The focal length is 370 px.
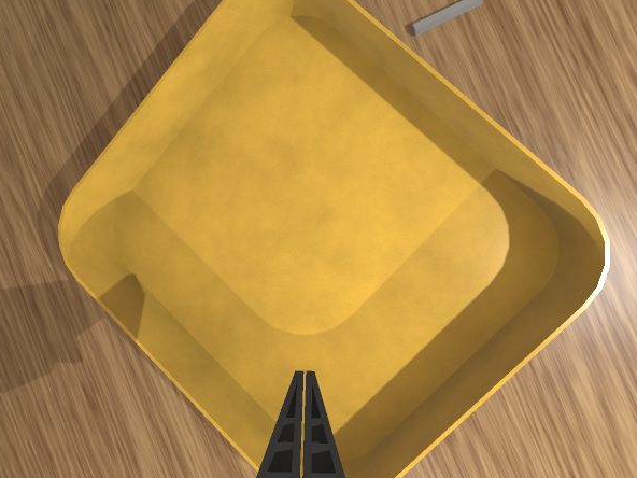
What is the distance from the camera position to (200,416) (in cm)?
30.5

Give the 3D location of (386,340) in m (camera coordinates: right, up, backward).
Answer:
(0.051, -0.075, -0.277)

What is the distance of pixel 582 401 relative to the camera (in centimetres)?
26.1

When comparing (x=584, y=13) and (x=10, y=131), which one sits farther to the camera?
(x=10, y=131)

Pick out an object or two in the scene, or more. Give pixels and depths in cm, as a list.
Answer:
- bin (328, 233): 28.1 cm

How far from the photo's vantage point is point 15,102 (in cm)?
32.3

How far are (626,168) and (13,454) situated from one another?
54.6 centimetres

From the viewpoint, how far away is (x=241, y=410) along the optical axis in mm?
272

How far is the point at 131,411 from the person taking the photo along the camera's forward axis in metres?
0.314

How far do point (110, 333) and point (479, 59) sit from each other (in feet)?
1.182

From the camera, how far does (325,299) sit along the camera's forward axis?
0.283m

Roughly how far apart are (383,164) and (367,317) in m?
0.114

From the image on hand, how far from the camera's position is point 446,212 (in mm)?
268

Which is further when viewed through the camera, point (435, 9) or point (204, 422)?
point (204, 422)

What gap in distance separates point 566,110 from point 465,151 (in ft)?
0.234

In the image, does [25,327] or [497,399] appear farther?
[25,327]

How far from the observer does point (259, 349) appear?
0.959ft

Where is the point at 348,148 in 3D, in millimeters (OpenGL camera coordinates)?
(22, 68, -277)
